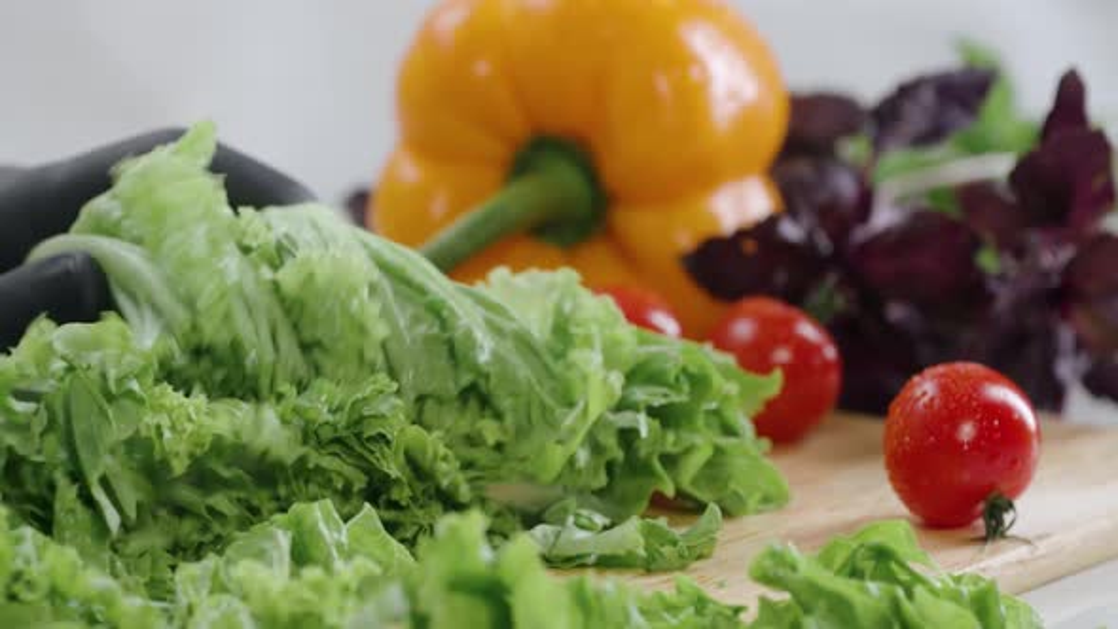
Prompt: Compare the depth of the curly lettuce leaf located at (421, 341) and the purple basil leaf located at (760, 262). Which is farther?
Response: purple basil leaf

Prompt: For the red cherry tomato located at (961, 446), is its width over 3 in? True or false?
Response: False

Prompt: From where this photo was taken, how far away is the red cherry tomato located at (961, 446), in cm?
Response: 46.1

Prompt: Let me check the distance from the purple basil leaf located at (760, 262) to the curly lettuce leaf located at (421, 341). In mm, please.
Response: 169

